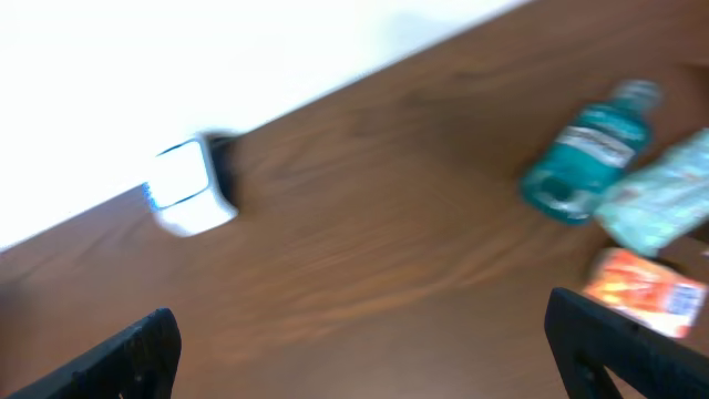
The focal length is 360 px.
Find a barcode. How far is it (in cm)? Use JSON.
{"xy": [685, 298], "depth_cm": 31.4}
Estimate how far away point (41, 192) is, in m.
0.595
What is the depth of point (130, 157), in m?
0.566
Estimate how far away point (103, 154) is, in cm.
54.7
